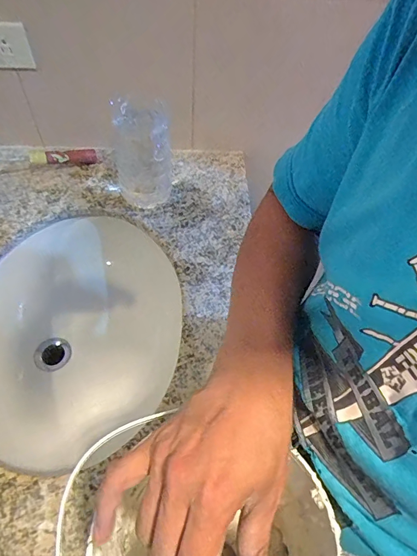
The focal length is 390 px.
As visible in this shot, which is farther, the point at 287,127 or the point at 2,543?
the point at 287,127

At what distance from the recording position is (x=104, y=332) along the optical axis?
2.329 feet

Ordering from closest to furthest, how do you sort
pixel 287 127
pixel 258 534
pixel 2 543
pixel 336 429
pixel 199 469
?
pixel 199 469 → pixel 258 534 → pixel 336 429 → pixel 2 543 → pixel 287 127

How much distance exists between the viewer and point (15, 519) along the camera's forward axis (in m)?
0.44

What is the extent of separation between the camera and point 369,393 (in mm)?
265

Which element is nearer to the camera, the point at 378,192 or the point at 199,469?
the point at 199,469

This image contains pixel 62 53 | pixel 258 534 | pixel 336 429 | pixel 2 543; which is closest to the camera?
pixel 258 534

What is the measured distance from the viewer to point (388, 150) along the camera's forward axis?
0.810 ft

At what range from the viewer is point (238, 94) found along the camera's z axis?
29.13 inches

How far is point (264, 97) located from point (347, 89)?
48.3cm

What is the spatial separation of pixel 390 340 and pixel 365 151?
5.11 inches

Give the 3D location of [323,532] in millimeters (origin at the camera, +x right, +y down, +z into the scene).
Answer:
(83, 184, 283)

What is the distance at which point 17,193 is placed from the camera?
70.4 centimetres

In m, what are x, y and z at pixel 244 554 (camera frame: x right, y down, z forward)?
(0.022, 0.172, 0.244)

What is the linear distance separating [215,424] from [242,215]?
523mm

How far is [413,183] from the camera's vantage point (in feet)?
0.75

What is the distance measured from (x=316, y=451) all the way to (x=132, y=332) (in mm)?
464

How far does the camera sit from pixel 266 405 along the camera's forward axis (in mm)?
253

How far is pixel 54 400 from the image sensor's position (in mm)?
636

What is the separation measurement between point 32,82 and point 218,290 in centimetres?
50.6

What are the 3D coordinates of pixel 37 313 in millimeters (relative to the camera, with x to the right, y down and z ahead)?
(-303, 63, 692)

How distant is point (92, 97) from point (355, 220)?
29.77 inches

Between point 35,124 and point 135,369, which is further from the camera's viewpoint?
point 35,124
